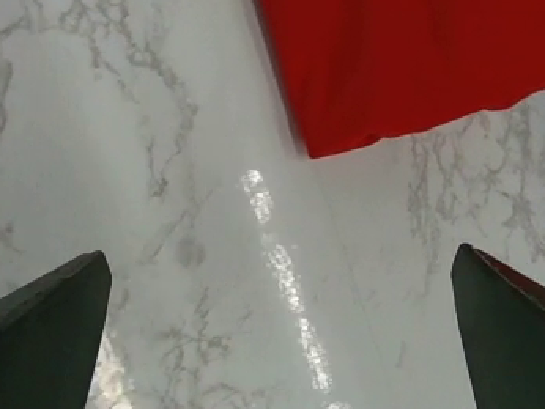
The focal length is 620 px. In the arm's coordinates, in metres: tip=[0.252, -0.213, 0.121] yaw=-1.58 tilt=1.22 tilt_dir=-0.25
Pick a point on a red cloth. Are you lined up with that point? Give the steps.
Red cloth: at (413, 18)
Going straight down, the gripper lands at: (121, 301)
Offset right in the image ~ 0.117 m
Offset up in the image ~ 0.136 m
Image right, in the arm's axes = (cos(yaw), sin(yaw)) = (cos(-1.58), sin(-1.58)) = (-0.009, -1.000)
Image up, in the arm's axes = (-sin(yaw), cos(yaw)) = (1.000, -0.009)
Move = offset right * image right + offset up * image up = 0.117 * (-0.009, -1.000) + 0.136 * (1.000, -0.009) = (0.135, -0.118) m
Target = tip + move = (0.252, -0.213) + (0.135, -0.118) = (0.387, -0.331) m
Length of the move = sqrt(0.135**2 + (-0.118)**2) = 0.179 m
Lined up (within 0.02 m)? 0.179 >= 0.02, so no
